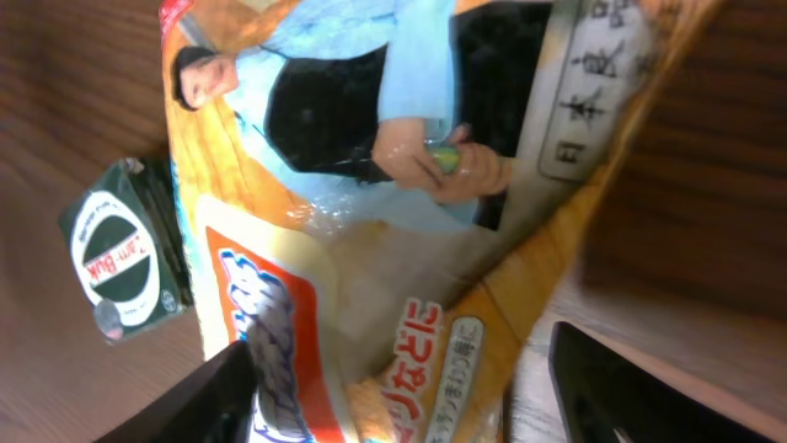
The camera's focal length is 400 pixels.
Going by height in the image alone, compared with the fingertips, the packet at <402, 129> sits higher.
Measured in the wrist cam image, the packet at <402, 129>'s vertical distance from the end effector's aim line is 5.6 cm up.
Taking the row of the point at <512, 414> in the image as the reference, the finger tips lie above it.
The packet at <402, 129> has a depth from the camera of 7.0 cm.
